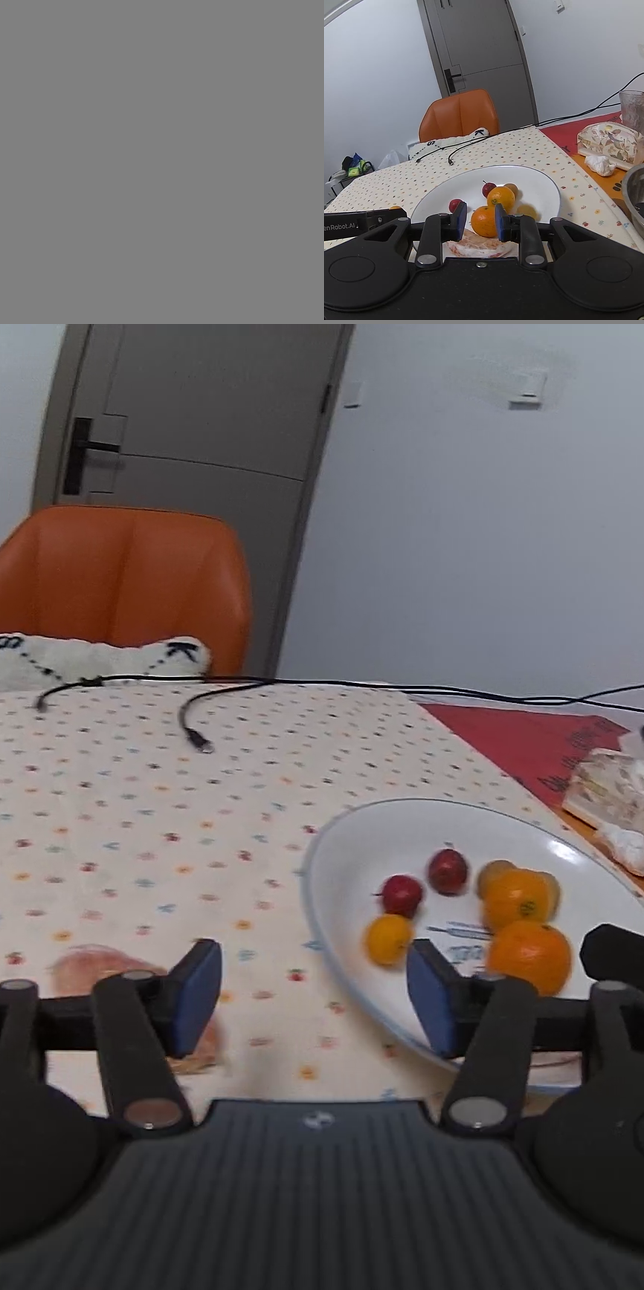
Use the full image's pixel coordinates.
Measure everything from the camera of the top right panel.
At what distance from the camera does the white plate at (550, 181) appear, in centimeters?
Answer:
approx. 24 centimetres
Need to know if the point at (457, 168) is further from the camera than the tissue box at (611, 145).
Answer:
yes
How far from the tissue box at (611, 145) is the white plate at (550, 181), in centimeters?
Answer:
approx. 16 centimetres
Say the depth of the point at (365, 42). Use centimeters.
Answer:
approx. 132 centimetres
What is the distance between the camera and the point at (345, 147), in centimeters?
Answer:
approx. 171 centimetres
